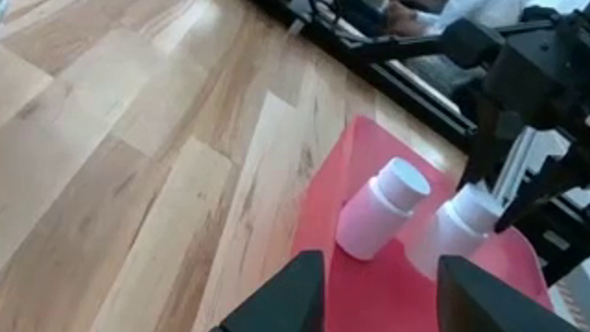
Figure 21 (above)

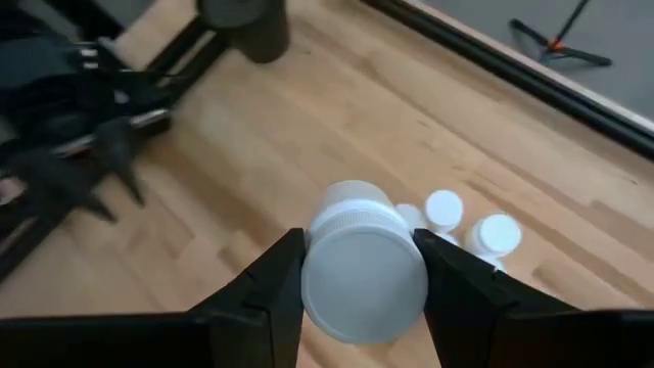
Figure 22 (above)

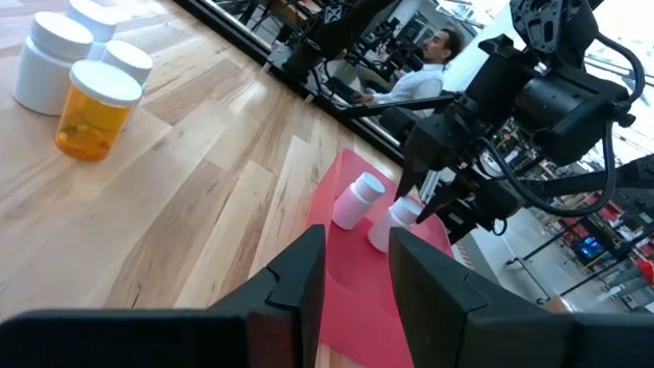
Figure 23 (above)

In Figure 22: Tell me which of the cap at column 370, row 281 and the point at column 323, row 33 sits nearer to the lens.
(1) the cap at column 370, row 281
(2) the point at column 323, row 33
1
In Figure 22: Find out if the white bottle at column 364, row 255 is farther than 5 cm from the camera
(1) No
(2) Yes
2
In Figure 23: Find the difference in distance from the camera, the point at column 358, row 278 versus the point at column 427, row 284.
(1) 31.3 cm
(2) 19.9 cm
1
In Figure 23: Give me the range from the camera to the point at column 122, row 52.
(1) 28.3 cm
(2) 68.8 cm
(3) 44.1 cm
1
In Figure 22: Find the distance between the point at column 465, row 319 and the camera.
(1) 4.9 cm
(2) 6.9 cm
2
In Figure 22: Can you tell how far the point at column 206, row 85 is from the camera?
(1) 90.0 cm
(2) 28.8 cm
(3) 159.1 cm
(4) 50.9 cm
4
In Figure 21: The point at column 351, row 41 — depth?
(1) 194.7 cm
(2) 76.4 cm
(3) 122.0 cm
2
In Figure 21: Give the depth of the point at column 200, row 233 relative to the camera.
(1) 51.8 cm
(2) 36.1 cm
2
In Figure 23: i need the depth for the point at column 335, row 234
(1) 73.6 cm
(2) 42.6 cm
2
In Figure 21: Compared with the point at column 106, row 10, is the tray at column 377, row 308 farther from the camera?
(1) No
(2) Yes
1
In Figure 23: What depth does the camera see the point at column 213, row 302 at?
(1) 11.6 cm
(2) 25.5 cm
2
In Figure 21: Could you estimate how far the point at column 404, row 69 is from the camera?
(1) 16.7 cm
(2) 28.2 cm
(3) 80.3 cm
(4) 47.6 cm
3
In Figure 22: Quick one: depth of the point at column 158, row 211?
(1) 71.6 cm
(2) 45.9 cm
2
